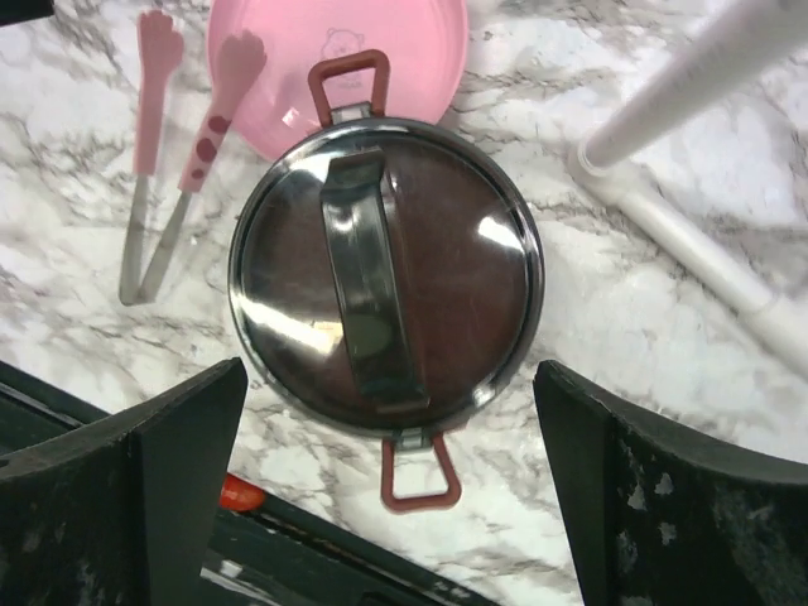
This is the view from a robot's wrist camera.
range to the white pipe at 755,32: 14.6 centimetres
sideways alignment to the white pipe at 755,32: right 11.0 centimetres
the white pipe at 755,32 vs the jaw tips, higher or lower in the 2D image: higher
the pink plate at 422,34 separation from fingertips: 32.4 centimetres
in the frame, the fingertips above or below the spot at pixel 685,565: above
